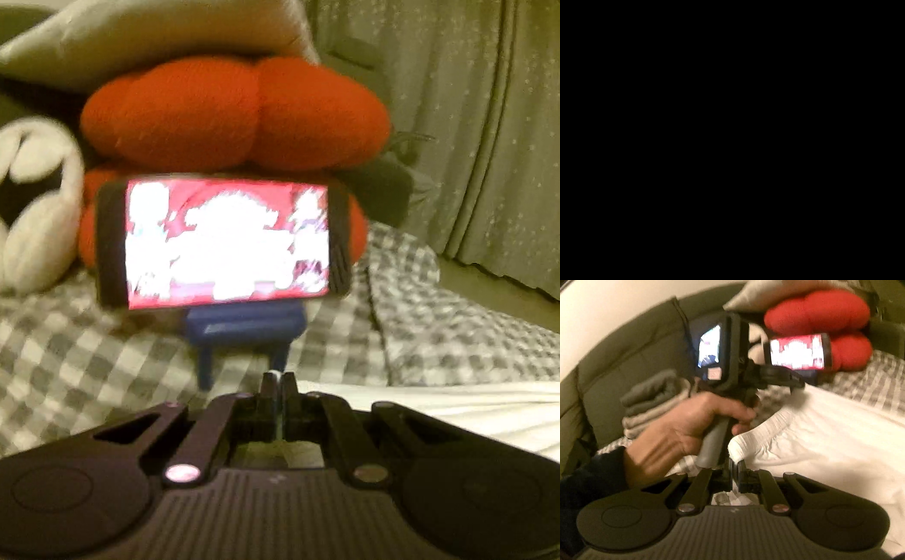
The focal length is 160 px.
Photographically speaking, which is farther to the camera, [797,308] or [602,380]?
[602,380]

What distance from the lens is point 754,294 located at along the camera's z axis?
378 millimetres

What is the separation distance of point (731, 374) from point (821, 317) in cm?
31.7

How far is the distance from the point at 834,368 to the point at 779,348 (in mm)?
151

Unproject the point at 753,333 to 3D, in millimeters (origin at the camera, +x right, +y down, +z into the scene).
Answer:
(68, -299, 473)

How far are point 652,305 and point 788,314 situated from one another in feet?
2.15

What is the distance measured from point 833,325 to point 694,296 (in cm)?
59.6

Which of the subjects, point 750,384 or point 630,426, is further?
point 630,426

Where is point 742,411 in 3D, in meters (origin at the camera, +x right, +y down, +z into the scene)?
(0.012, -0.015, 0.202)

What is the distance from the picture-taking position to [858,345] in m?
0.30

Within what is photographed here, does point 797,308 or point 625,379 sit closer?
point 797,308

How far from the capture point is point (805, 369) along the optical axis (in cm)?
30.6

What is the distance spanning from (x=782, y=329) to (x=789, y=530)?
0.47 metres

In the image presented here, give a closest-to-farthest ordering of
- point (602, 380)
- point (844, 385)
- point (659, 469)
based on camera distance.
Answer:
1. point (659, 469)
2. point (844, 385)
3. point (602, 380)

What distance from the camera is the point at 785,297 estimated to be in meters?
0.34

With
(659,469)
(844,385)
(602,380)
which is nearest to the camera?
(659,469)

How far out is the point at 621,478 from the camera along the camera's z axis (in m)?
0.16

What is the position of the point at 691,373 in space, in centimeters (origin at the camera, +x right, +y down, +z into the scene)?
(-15.0, -18.1, 55.3)

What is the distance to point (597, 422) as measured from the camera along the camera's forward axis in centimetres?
49.6

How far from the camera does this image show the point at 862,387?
258 mm

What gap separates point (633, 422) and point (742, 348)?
0.28 metres

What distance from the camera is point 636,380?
49.2 centimetres

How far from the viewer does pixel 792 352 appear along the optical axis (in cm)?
31.9
